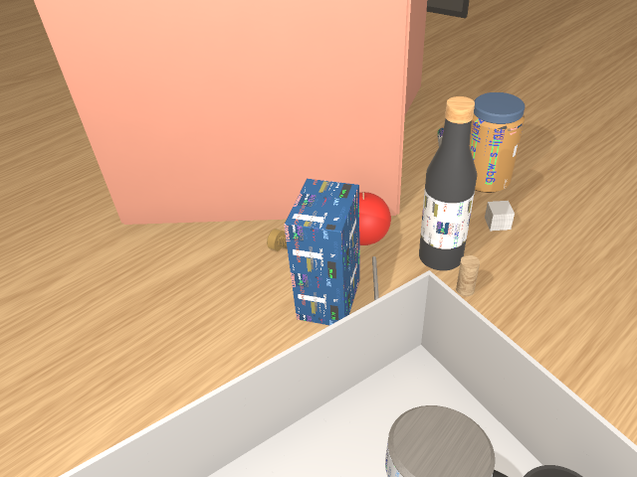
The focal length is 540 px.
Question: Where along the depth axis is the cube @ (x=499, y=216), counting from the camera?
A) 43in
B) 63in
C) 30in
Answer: C

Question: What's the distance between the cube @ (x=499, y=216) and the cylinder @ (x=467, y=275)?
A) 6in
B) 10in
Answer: A

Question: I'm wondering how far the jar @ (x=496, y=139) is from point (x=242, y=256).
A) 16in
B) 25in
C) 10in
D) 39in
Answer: A

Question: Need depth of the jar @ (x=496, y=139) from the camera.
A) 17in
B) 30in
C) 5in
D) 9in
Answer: B

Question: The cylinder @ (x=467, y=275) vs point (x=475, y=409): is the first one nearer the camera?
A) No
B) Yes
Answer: A

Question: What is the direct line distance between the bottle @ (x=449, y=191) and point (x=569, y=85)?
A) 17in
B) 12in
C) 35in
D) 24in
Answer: D

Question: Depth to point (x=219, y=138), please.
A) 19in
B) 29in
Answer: B

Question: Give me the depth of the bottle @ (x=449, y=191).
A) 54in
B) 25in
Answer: B

